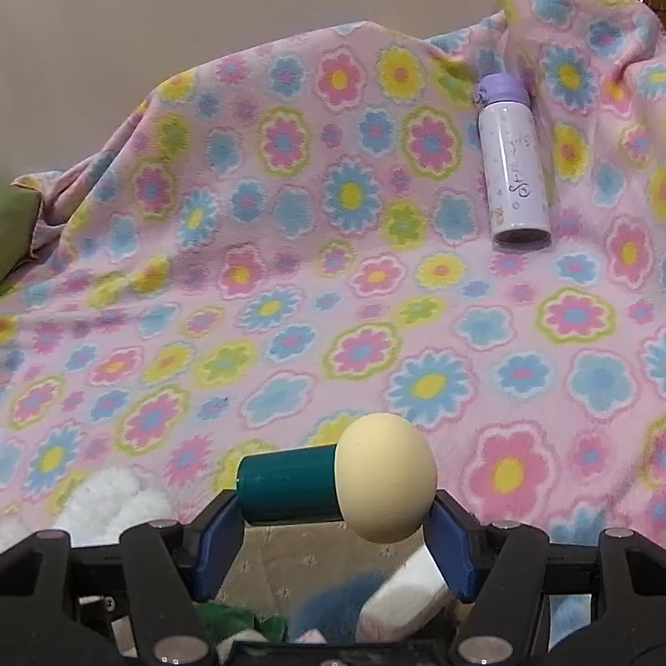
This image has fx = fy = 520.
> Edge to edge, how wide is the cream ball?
2.6 cm
